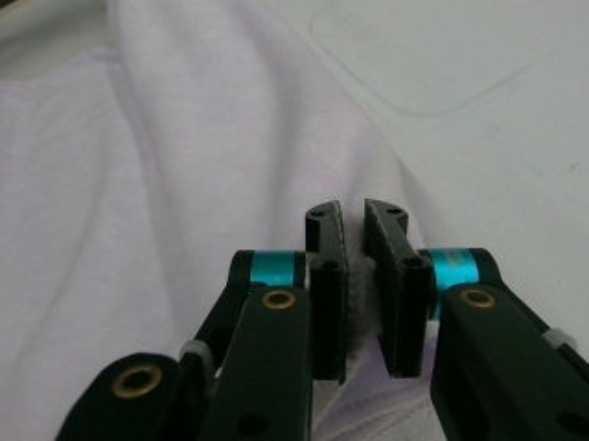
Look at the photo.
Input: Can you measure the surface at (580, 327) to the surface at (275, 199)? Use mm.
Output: 125
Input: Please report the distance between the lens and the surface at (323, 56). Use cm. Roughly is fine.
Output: 26
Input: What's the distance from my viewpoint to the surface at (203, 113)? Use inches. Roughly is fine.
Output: 9
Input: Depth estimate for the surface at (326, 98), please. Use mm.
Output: 187
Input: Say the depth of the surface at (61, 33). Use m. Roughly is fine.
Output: 0.40
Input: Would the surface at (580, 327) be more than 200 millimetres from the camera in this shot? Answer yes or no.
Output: no
